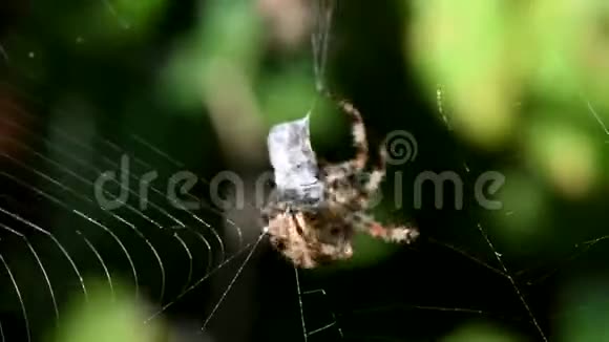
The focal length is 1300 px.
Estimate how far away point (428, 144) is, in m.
0.19
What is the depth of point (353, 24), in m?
0.18
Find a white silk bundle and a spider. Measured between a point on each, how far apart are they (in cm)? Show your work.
White silk bundle: pixel (295, 163), depth ≈ 18.5 cm
Spider: pixel (333, 208), depth ≈ 18.9 cm
Gap across the image ≈ 0.9 cm
Depth gap = 18.9 - 18.5 = 0.4 cm
Straight-line distance = sqrt(gap across the image^2 + depth gap^2) = sqrt(0.9^2 + 0.4^2) = 1.0 cm
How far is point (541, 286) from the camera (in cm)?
18.8
